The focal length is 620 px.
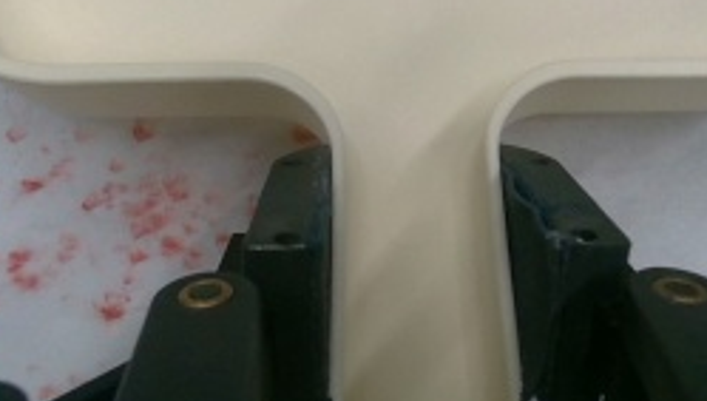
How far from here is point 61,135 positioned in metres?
0.129

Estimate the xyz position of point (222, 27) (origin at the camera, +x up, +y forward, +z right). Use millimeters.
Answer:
(32, 119, -24)

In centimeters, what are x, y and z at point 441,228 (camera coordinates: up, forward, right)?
(-0.5, 10.5, 1.5)

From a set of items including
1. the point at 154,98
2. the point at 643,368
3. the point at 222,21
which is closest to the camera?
the point at 643,368

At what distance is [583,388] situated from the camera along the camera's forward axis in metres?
0.076

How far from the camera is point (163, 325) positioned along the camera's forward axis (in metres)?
0.065

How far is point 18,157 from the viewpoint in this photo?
0.128 meters

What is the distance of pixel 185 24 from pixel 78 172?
3.7 cm

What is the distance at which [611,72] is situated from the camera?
0.297ft

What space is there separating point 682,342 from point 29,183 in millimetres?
120

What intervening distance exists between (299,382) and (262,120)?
0.059m

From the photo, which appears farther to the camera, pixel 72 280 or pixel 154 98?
pixel 72 280

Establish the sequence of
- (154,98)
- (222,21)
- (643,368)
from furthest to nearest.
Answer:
(222,21) > (154,98) > (643,368)

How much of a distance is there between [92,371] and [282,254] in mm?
66

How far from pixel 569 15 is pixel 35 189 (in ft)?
0.361

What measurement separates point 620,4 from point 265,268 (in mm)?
88

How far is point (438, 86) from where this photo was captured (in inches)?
4.46

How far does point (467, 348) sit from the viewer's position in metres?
0.098

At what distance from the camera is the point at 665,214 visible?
0.118 metres

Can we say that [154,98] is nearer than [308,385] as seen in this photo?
No

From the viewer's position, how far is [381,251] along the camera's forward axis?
10.4cm

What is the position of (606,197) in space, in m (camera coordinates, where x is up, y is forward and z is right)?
(0.000, 0.120, 0.050)
